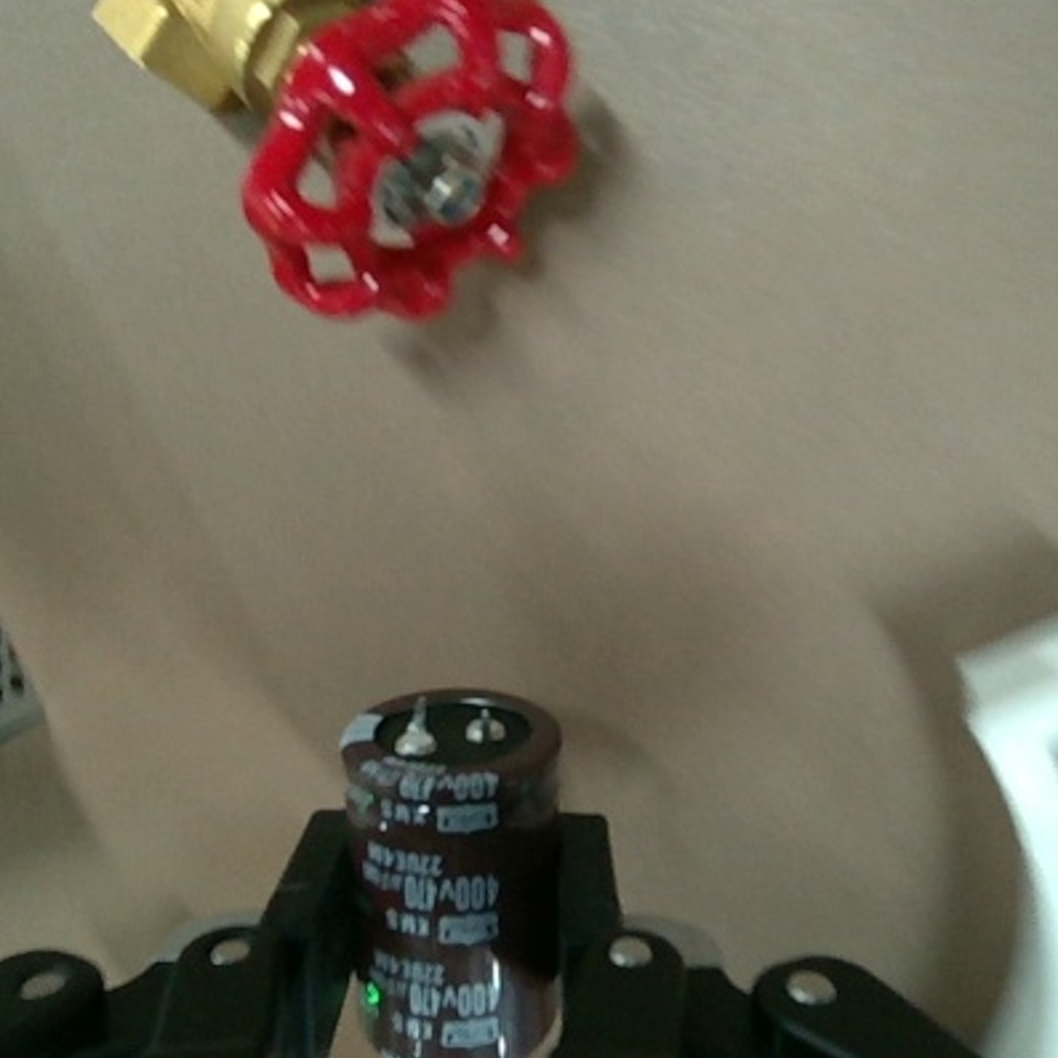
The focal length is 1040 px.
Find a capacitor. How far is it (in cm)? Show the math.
Position in the image: (449, 766)
Edges: (358, 884), (555, 884)
Apparent size = 555 - 358 = 197 px
Real size ~ 2.6 cm
Distance = focal length * real size / apparent size = 1040 * 2.6 / 197 = 13.7 cm
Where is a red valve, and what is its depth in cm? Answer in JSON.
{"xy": [419, 179], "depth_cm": 13.7}
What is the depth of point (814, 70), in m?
0.150
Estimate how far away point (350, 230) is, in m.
0.130
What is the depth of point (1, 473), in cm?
20.3
